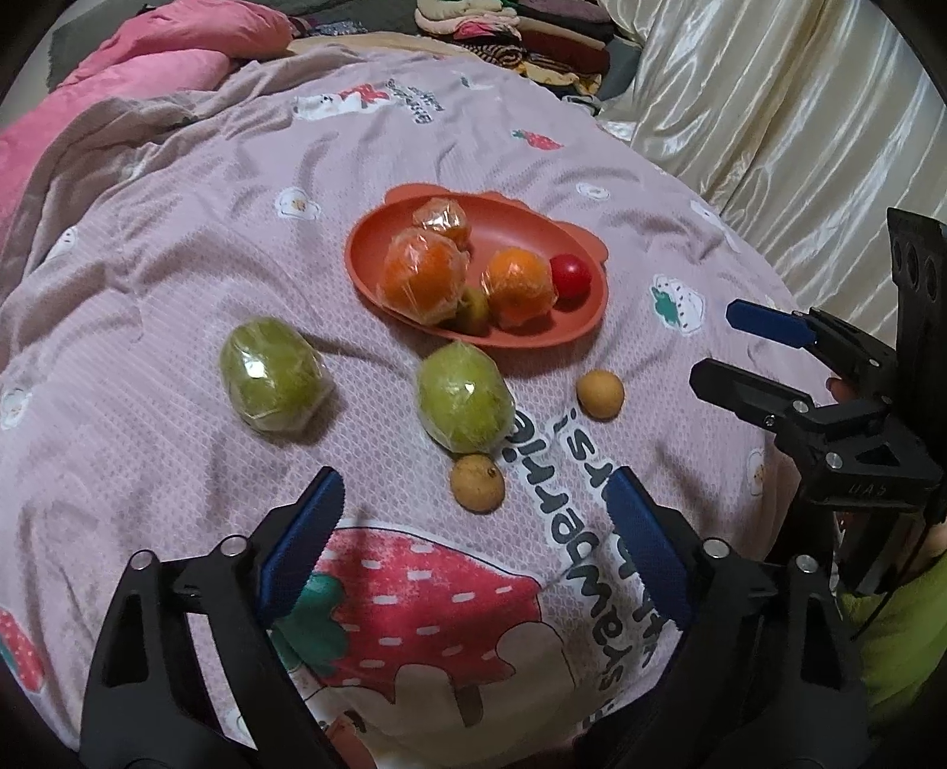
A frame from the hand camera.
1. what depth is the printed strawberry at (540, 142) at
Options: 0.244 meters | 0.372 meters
0.372 meters
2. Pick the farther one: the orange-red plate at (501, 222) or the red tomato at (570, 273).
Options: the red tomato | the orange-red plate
the orange-red plate
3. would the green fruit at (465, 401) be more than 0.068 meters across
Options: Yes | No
No
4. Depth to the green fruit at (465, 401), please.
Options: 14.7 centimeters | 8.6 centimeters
14.7 centimeters
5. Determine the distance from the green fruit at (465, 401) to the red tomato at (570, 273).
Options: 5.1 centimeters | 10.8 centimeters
10.8 centimeters
